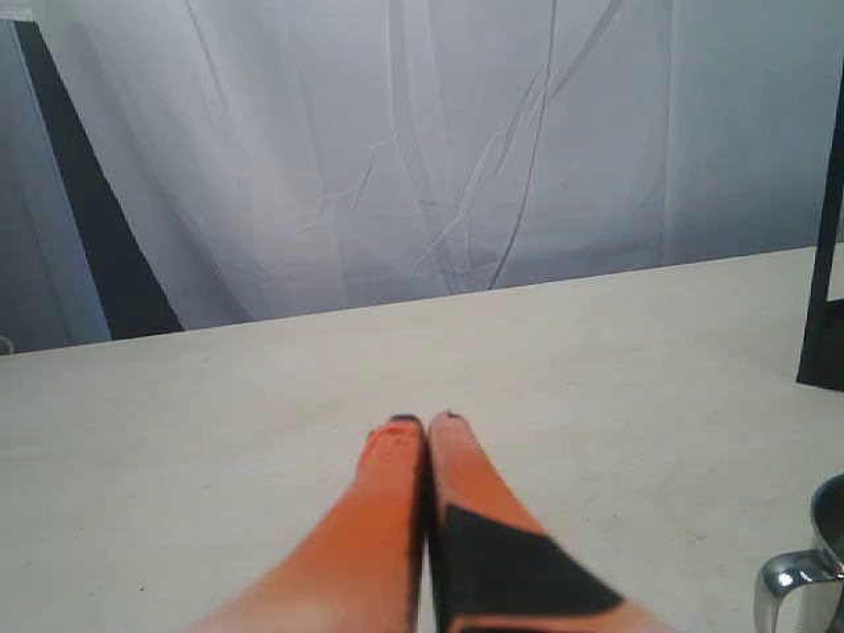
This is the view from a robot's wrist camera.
**Question:** What translation of the gripper, in its own frame, lands the fingertips on the mug at pixel [807, 574]? Round it. Answer in a sentence.
**Answer:** The move is 15 centimetres right, 12 centimetres down and 10 centimetres forward.

